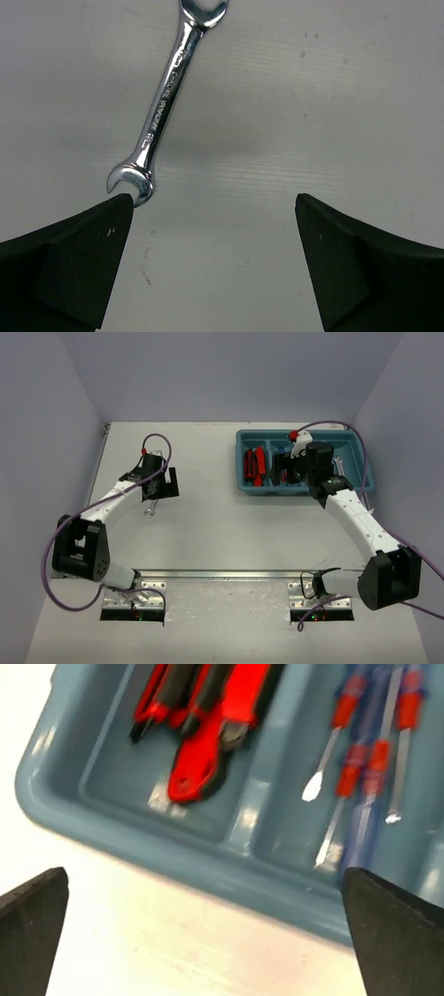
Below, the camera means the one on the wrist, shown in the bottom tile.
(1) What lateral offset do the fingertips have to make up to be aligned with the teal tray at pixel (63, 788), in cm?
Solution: left 8.7 cm
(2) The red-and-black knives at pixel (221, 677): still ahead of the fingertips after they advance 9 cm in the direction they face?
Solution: yes
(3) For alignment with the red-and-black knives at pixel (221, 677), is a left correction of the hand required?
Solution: no
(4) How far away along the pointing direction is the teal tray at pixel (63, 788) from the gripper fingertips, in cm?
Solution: around 11.8 cm
